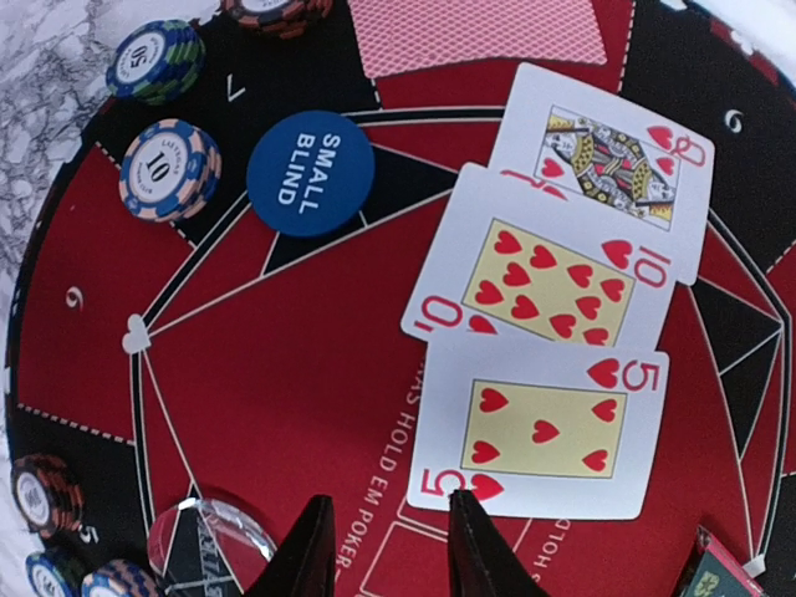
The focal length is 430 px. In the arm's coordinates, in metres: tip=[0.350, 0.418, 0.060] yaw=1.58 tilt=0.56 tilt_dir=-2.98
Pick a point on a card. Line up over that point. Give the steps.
Card: pixel (578, 142)
Where the gripper would land: (403, 460)
Offset right in the image ≈ 0.067 m
Offset up in the image ≈ 0.111 m
Image right, in the arm's axes = (cos(yaw), sin(yaw)) = (cos(1.58), sin(1.58)) = (-0.009, 1.000)
Image up, in the arm's axes = (-sin(yaw), cos(yaw)) = (-1.000, -0.009)
Move = offset right · image right + offset up · image up = 0.067 · (-0.009, 1.000) + 0.111 · (-1.000, -0.009) = (-0.112, 0.066) m
New position = tip + move = (0.350, 0.418) + (-0.112, 0.066) = (0.238, 0.484) m
Distance to move = √((-0.112)² + 0.066²) = 0.130 m
Lined up before the move (within 0.02 m)? 0.130 ≥ 0.02, so no
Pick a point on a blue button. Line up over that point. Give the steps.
Blue button: pixel (311, 171)
Where the gripper would land: (403, 460)
Offset right in the image ≈ -0.031 m
Offset up in the image ≈ 0.101 m
Image right, in the arm's axes = (cos(yaw), sin(yaw)) = (cos(1.58), sin(1.58)) = (-0.009, 1.000)
Image up, in the arm's axes = (-sin(yaw), cos(yaw)) = (-1.000, -0.009)
Move = offset right · image right + offset up · image up = -0.031 · (-0.009, 1.000) + 0.101 · (-1.000, -0.009) = (-0.101, -0.032) m
New position = tip + move = (0.350, 0.418) + (-0.101, -0.032) = (0.249, 0.386) m
Distance to move = √((-0.101)² + (-0.032)²) = 0.106 m
Lined up before the move (within 0.02 m)? 0.106 ≥ 0.02, so no
